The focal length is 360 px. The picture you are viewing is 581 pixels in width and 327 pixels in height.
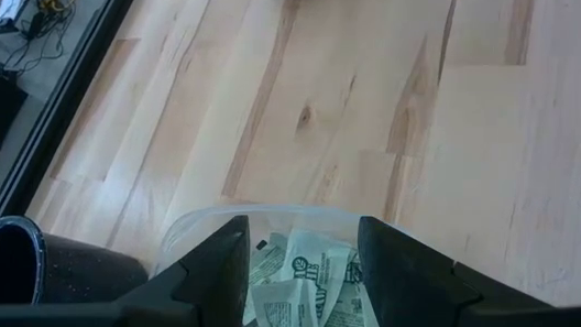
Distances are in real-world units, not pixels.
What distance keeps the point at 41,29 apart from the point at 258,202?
3135 millimetres

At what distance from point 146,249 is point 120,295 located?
5.1 cm

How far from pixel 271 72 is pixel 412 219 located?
0.519 ft

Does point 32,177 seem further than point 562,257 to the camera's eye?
Yes

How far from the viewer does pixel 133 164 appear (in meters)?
0.31

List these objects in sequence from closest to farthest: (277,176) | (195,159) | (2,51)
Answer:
(277,176) → (195,159) → (2,51)

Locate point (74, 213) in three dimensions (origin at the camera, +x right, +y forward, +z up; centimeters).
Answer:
(-19.8, 31.4, -4.5)

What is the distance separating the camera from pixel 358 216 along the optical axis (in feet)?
0.69

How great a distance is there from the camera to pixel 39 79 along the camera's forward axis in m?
2.27

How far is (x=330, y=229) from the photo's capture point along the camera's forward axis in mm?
214

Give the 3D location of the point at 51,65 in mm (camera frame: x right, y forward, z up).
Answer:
(-1590, 2279, 651)

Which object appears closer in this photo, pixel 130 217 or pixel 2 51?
pixel 130 217

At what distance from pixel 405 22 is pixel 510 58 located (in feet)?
0.24

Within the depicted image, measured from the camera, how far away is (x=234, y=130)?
0.28 meters

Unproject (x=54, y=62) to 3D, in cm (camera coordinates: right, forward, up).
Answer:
(-156.7, 227.9, 67.3)

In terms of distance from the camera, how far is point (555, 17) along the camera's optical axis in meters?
0.21

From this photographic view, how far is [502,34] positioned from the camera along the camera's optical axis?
0.22 meters

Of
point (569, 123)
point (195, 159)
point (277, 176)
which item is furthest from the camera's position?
point (195, 159)

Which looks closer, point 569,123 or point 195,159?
point 569,123

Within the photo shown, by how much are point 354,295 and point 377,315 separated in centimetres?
10.1

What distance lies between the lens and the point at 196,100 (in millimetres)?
307

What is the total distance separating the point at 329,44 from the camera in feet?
0.89

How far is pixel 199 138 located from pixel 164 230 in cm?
7.8
